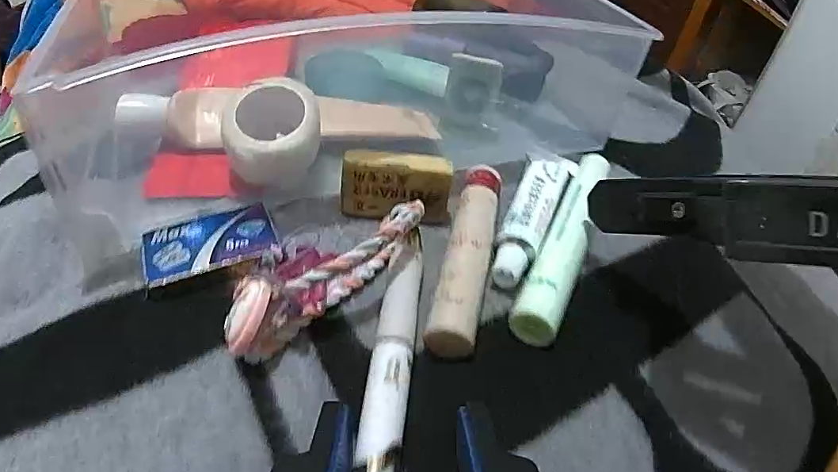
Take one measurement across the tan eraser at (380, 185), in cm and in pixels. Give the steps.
Physical span ≈ 4.0 cm
Edges: (341, 183), (450, 190)
Apparent span = √((450 - 341)² + (190 - 183)²) = 109 px
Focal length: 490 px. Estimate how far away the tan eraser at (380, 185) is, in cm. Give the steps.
Depth = focal length · physical span / apparent span = 490 · 4.0 / 109 = 18.0 cm
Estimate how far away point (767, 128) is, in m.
1.07
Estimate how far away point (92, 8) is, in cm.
17.7
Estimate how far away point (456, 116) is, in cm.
18.2
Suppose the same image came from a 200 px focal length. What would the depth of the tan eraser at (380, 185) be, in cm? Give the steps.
Depth = focal length · physical span / apparent span = 200 · 4.0 / 109 = 7.3 cm
